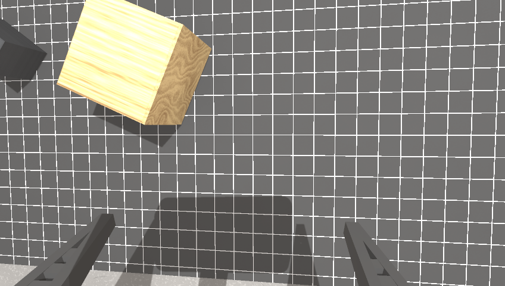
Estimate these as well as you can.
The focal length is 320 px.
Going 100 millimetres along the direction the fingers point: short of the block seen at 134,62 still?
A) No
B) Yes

A

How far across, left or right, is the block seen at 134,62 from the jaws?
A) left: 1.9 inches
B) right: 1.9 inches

A

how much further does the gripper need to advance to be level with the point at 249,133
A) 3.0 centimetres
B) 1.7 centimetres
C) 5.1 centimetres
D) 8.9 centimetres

D

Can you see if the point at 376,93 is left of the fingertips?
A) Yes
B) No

B

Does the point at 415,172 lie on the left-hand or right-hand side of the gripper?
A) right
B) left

A

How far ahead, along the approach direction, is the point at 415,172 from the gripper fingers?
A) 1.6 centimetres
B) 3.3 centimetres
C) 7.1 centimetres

C

